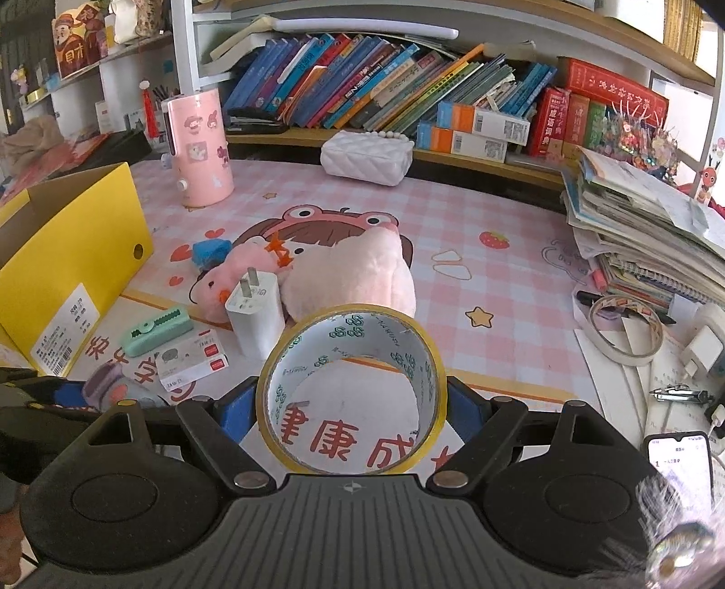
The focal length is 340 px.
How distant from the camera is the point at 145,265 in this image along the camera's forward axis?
0.333 m

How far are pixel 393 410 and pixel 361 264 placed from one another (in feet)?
0.319

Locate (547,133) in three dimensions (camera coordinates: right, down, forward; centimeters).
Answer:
(32.3, -27.6, 43.8)

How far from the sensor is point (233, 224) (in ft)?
1.280

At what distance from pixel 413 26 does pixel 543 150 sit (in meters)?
0.294

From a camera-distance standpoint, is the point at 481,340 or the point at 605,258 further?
the point at 605,258

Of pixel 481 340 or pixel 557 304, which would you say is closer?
pixel 481 340

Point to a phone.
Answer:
[680, 462]

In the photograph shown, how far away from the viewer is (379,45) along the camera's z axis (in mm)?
435

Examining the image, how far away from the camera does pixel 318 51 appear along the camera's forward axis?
474 millimetres

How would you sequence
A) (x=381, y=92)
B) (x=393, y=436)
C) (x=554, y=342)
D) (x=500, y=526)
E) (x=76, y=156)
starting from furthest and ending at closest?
(x=76, y=156) > (x=381, y=92) > (x=554, y=342) > (x=393, y=436) > (x=500, y=526)

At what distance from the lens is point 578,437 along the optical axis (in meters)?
0.071

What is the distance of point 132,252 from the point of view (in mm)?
310

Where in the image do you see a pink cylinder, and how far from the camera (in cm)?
(200,150), 37.8 cm

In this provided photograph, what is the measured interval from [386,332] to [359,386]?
9.1 cm

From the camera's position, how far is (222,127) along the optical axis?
0.392 m

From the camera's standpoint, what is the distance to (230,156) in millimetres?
597

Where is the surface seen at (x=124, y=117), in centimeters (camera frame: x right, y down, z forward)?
(-65.7, -53.3, 70.8)

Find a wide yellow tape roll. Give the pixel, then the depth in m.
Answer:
[358, 333], 0.154 m

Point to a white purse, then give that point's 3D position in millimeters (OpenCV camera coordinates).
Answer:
[367,156], at (23, -195, 430)

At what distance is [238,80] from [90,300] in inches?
22.06
